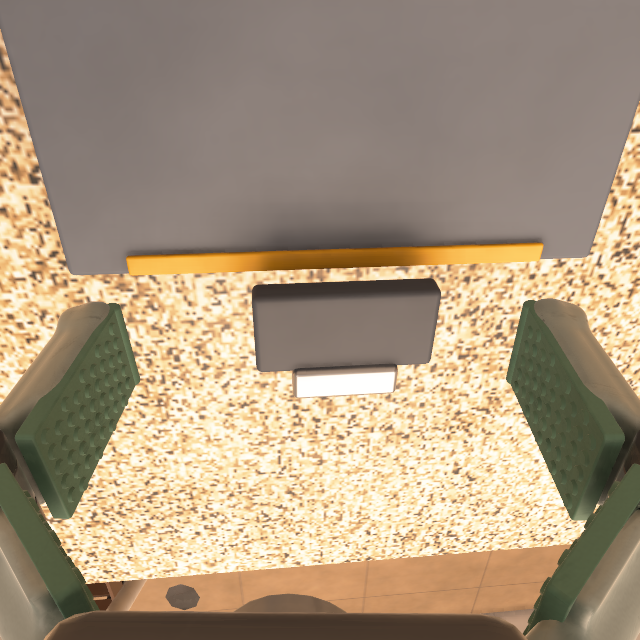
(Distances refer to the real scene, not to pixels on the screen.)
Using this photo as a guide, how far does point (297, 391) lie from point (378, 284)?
4.6 centimetres

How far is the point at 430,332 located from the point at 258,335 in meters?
0.056

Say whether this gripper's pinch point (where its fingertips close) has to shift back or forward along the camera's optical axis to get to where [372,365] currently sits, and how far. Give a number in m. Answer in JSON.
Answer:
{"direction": "forward", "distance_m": 0.046}

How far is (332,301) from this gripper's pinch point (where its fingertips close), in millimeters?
33

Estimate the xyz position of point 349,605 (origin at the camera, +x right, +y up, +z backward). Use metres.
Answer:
(0.113, -1.089, -2.055)

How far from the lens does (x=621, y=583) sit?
0.248 feet

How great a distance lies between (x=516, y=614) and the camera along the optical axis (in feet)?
7.170

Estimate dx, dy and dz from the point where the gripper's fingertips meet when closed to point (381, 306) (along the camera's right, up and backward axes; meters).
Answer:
(0.019, 0.009, -0.034)

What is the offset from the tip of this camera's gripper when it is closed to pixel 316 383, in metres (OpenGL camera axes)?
(-0.001, -0.016, -0.045)

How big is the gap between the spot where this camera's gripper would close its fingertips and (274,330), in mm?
38

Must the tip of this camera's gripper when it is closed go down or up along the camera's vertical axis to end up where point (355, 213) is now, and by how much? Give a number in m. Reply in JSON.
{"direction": "up", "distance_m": 0.039}

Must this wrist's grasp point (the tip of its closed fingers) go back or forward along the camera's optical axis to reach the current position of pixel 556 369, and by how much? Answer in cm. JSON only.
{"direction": "back", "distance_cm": 2.6}

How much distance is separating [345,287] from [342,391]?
3.8cm

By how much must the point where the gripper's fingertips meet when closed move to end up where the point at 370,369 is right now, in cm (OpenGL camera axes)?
(1.7, -1.2, -4.5)

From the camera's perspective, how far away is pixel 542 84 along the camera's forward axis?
0.515ft

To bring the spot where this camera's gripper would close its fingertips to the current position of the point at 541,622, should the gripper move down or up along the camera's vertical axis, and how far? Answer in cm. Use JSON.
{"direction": "down", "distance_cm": 3.7}

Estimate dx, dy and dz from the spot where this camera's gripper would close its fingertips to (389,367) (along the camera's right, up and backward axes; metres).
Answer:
(0.023, -0.011, -0.046)

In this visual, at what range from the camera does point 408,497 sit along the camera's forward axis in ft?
1.127

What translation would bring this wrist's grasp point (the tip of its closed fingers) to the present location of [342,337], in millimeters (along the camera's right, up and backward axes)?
(7, -1, -39)

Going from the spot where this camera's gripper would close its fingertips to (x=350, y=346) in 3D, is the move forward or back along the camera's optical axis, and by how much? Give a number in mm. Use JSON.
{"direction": "forward", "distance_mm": 41}
